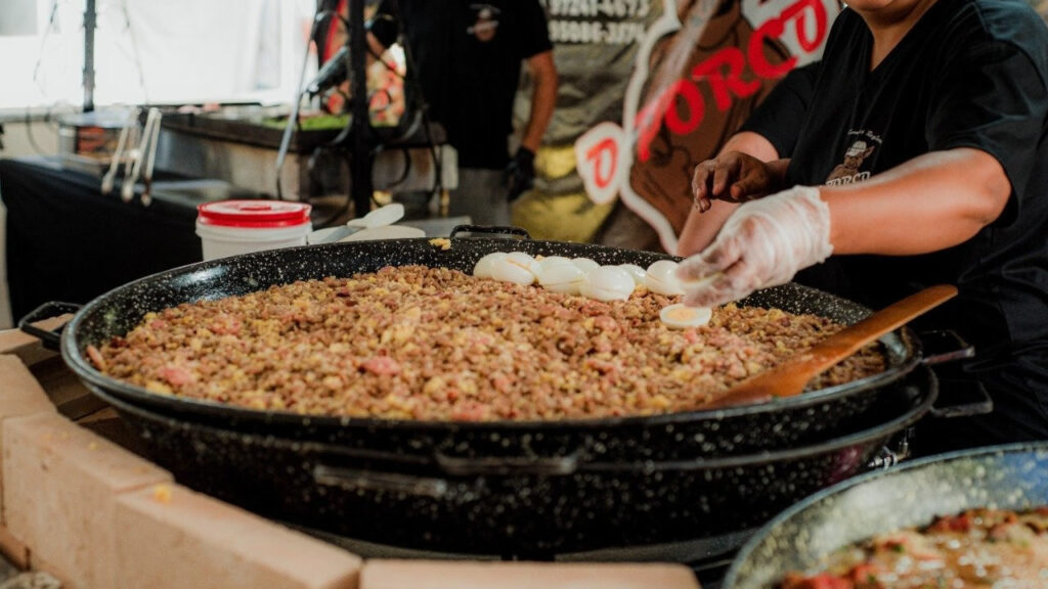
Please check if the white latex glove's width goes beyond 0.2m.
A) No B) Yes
A)
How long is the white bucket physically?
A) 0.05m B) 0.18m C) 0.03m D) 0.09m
B)
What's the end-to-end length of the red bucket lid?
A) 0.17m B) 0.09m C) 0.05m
A)
